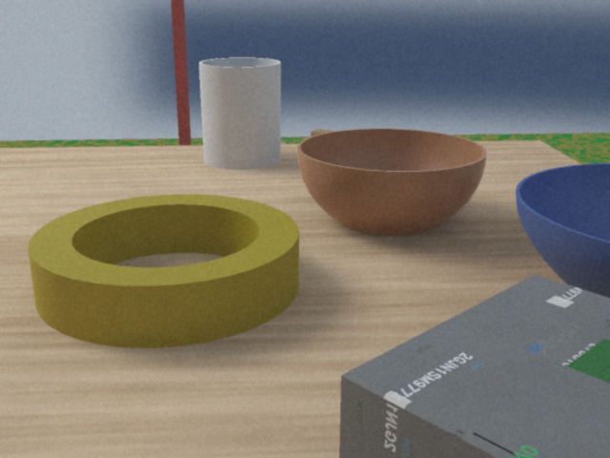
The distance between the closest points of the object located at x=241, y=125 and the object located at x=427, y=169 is 7.9 centimeters.
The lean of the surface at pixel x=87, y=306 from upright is 0 degrees.
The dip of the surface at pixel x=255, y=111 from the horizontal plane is 90 degrees.
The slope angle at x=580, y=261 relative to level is 66 degrees.
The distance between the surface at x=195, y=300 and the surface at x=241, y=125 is 24.1 centimeters.
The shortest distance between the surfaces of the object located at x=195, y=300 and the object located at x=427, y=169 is 3.3 centimeters.
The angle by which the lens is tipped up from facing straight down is 70 degrees.
